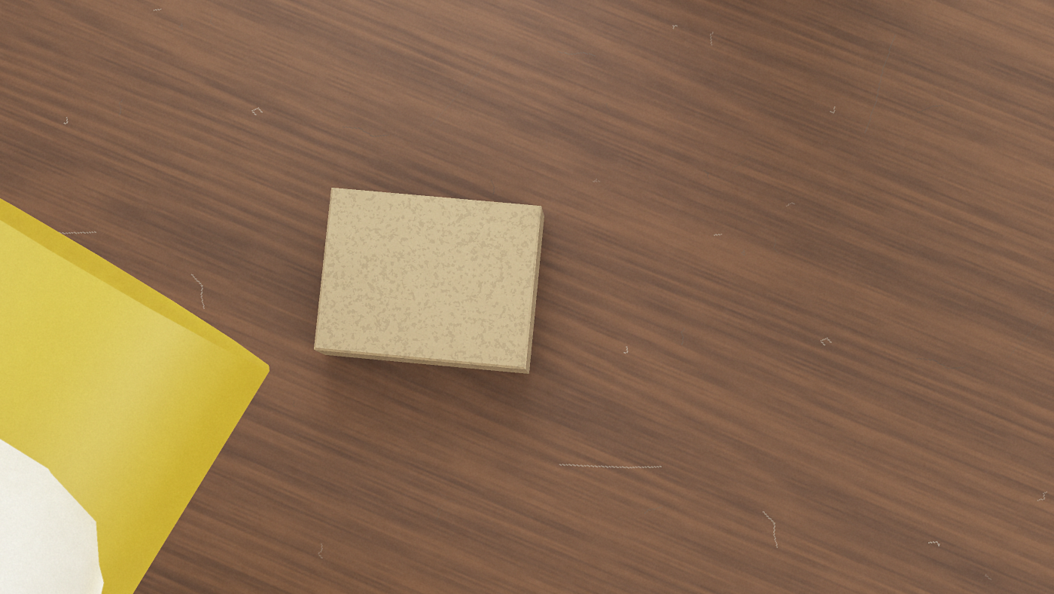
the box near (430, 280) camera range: 65 centimetres
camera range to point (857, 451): 66 centimetres
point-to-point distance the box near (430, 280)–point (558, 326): 5 centimetres
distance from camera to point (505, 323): 64 centimetres
